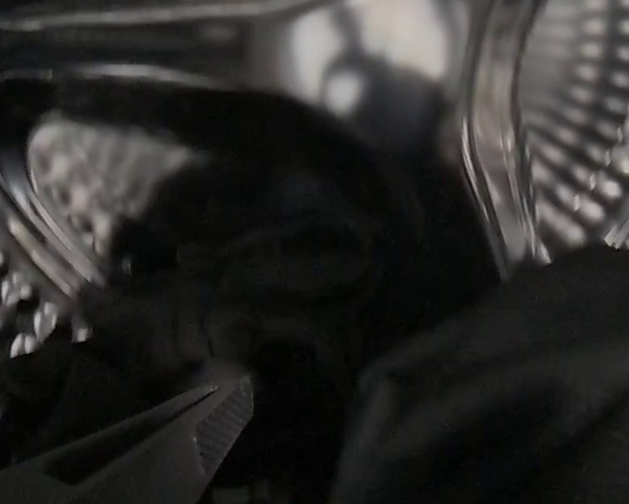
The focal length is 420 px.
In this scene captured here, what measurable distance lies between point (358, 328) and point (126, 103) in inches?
6.67

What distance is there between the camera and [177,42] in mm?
181

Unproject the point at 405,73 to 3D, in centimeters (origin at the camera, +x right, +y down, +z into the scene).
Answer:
(3.9, -8.0, 17.3)

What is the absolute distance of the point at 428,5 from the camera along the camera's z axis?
15.5 cm

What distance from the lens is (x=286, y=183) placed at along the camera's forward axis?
22.5 cm

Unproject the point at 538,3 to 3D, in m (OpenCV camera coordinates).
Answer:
(0.103, -0.118, 0.155)

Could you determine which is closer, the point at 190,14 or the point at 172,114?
the point at 190,14

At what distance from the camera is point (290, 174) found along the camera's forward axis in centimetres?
22.0

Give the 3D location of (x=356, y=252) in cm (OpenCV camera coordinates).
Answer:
(2.2, 0.0, 22.8)

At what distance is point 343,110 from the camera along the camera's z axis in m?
0.188

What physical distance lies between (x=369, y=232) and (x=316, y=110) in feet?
0.236

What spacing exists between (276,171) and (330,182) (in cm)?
3.0

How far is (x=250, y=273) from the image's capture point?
0.232 m

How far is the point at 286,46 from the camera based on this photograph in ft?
0.572

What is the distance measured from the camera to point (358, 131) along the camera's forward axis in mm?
192

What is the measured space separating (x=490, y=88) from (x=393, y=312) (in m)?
0.129

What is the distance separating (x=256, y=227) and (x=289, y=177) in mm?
35

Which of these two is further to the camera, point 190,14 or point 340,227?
point 340,227

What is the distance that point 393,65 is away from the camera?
172 millimetres

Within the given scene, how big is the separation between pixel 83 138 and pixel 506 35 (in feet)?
0.766
